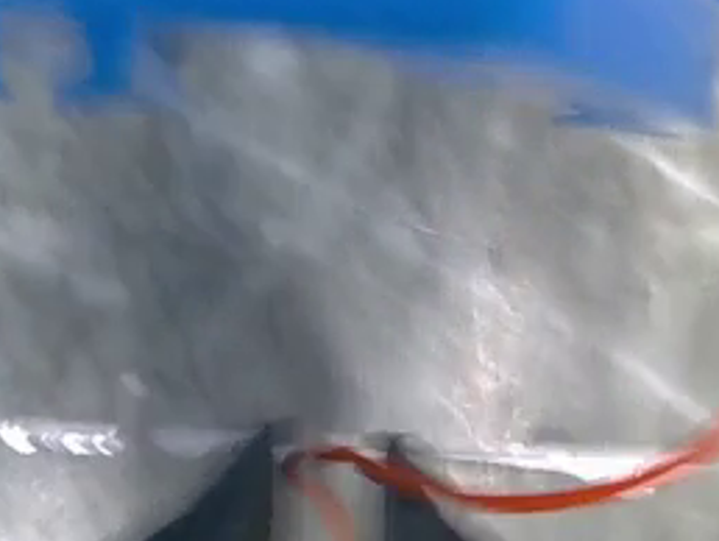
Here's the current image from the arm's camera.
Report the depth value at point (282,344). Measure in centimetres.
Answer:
16.7cm
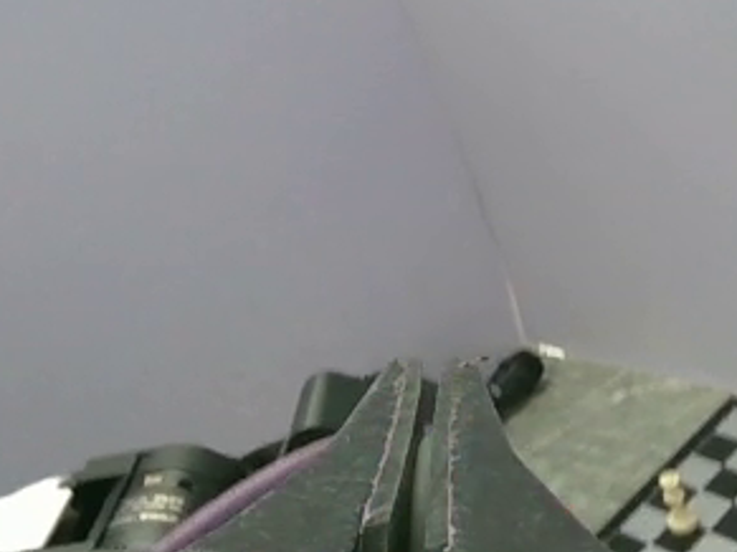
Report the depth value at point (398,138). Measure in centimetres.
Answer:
106.5cm
